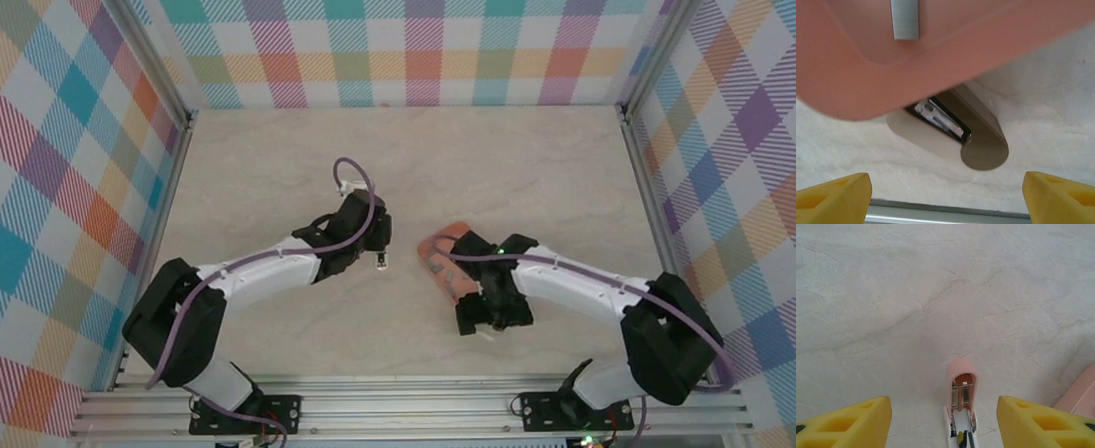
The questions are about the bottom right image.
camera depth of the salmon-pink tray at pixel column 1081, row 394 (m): 0.16
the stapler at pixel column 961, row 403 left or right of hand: right
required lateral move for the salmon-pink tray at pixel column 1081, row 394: right
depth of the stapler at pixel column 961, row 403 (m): 0.16
